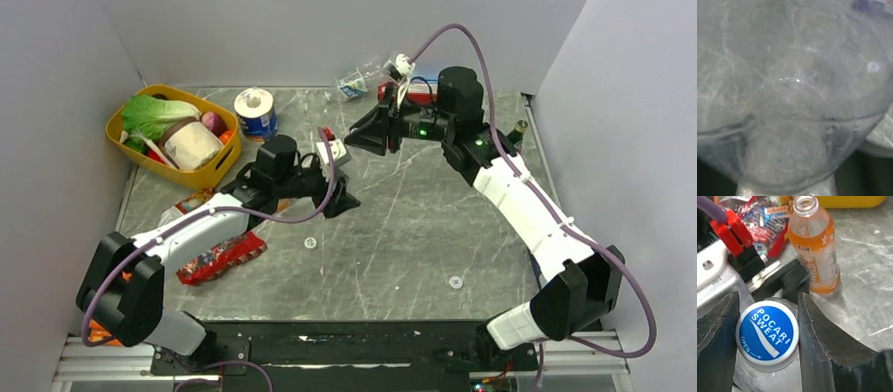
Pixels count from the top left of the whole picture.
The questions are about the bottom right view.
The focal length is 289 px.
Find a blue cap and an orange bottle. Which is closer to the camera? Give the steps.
Blue cap: pixel (768, 337), depth ≈ 12.8 cm
Orange bottle: pixel (813, 248), depth ≈ 38.4 cm
Comparison: 12.8 < 38.4
Closer to the camera: blue cap
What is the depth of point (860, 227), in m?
0.571
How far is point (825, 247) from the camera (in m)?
0.389
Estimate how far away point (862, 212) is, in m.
0.588
